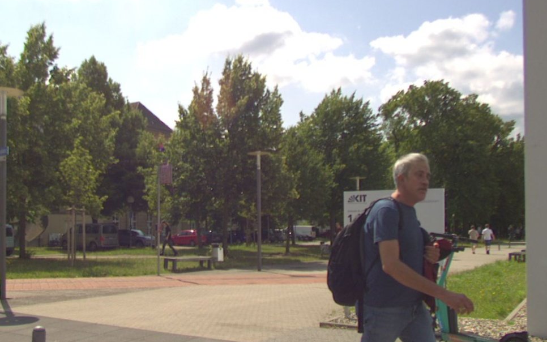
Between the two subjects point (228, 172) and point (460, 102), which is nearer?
point (228, 172)

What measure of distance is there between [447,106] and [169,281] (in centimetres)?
5643

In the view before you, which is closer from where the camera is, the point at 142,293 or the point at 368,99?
the point at 142,293

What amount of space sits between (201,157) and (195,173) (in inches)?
108

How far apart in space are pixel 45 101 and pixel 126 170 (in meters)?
19.7

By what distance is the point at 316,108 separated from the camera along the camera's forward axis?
38.9 meters

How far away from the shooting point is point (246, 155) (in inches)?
939

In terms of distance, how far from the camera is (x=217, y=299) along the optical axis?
34.9ft

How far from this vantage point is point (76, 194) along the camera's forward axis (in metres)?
18.2

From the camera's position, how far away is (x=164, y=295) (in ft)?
37.0

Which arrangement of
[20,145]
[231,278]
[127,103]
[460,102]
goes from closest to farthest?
[231,278], [20,145], [127,103], [460,102]

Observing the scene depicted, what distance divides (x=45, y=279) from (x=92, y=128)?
9.49 m

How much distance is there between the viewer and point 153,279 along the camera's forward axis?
14.9 meters

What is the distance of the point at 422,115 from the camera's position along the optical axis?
68.8 meters

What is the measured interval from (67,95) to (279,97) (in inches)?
376

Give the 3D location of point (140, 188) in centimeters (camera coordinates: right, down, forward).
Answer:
(-1013, 125, 4196)

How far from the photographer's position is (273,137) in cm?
2449

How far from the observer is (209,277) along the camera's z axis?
15.9 metres

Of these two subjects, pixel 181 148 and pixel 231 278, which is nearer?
pixel 231 278

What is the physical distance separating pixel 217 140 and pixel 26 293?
13.5 m

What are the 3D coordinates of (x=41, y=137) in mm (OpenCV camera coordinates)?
(-8845, -1285, 20608)

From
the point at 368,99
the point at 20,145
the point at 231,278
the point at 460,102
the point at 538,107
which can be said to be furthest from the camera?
the point at 460,102

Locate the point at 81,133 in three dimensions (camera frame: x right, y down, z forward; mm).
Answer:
(-7783, -1515, 22133)
